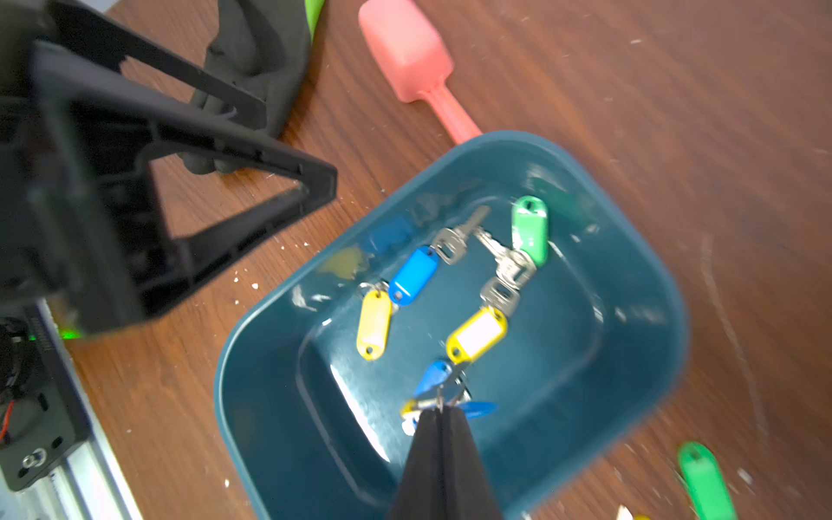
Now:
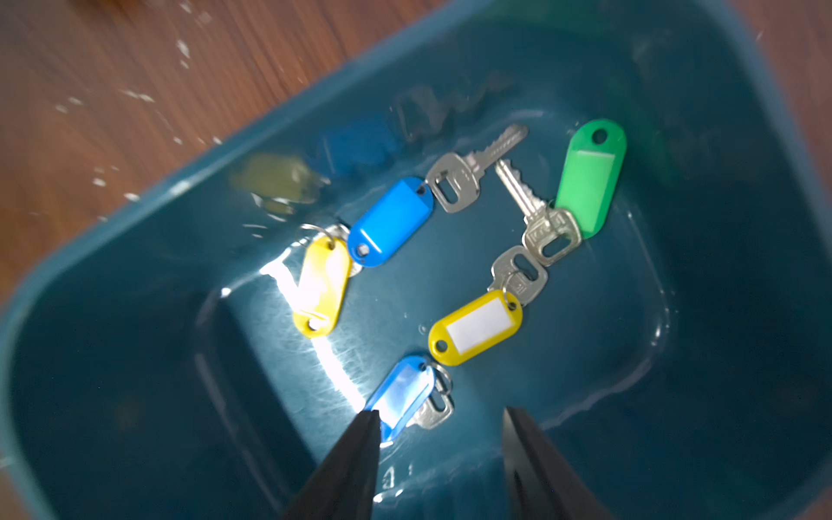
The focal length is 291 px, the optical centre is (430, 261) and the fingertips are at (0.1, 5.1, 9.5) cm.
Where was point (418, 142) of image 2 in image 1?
[424, 225]
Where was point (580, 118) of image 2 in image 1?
[516, 195]
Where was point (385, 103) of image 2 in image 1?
[404, 208]
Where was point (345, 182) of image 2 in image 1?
[384, 255]
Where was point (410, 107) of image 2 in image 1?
[418, 207]
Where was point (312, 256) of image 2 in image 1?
[366, 304]
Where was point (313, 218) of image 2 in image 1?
[366, 279]
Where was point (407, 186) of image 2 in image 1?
[421, 252]
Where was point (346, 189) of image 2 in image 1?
[385, 259]
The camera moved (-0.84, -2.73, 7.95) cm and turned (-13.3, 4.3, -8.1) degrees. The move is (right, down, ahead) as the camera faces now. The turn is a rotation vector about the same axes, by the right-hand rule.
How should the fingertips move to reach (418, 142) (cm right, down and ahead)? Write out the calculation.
Match in image 1: (424, 225)
Lens distortion: small, but non-square pixels can throw off triangulation
Depth ~ 13.3 cm
Right of the camera ~ -0.5 cm
Down from the camera ~ -5.1 cm
Offset = (right, down, depth) - fingertips = (-0.5, -5.1, 13.3) - (0.1, 5.1, 9.5) = (-0.6, -10.2, 3.8) cm
Between the fingers? no
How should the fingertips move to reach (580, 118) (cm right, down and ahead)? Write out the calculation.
Match in image 1: (516, 195)
Lens distortion: small
Without the rotation = (516, 195) rotated by (13.3, -4.3, 8.1) degrees = (512, 134)
Disparity in x = 512 - 580 = -68 px
Pixels from centre = 512 - 430 = 82 px
Depth = (focal length * move right - pixels from centre * move ahead) / disparity = (291 * (-0.84) - 82 * 7.95) / (-68) = (-244.44 - 651.9) / (-68) = -896.34 / (-68) = 13.2 cm
Right of the camera ~ 6.8 cm
Down from the camera ~ -6.1 cm
Offset = (right, down, depth) - fingertips = (6.8, -6.1, 13.2) - (0.1, 5.1, 9.5) = (6.7, -11.2, 3.7) cm
Between the fingers? no
